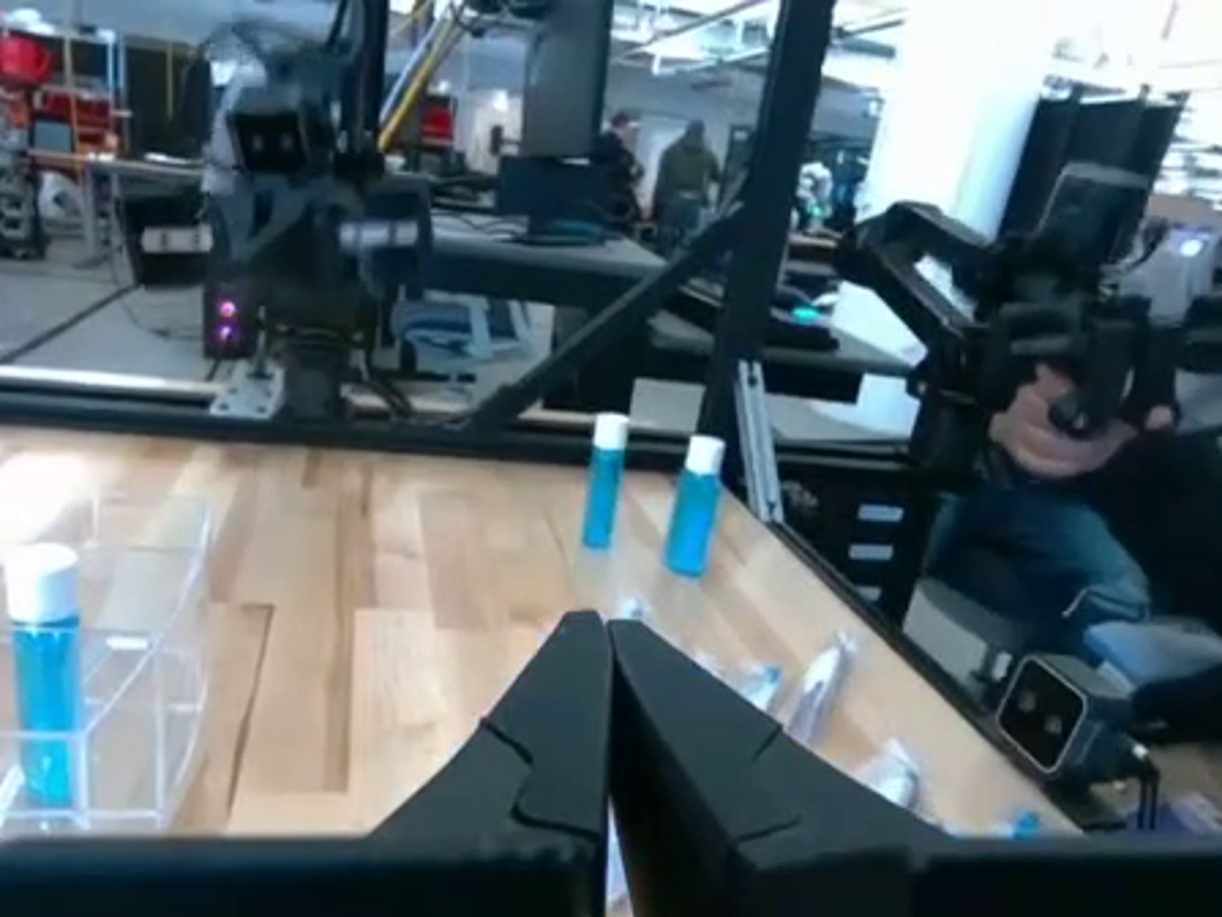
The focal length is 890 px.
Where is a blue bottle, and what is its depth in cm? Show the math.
Position in the image: (45, 563)
Edge pixels: (40, 544), (50, 806)
Apparent size = √((50 − 40)² + (806 − 544)²) = 262 px
True size ≈ 9.7 cm
Distance = focal length × true size ÷ apparent size = 890 × 9.7 ÷ 262 = 33.0 cm
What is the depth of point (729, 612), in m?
0.543
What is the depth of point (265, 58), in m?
0.565
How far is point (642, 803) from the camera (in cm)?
8.3
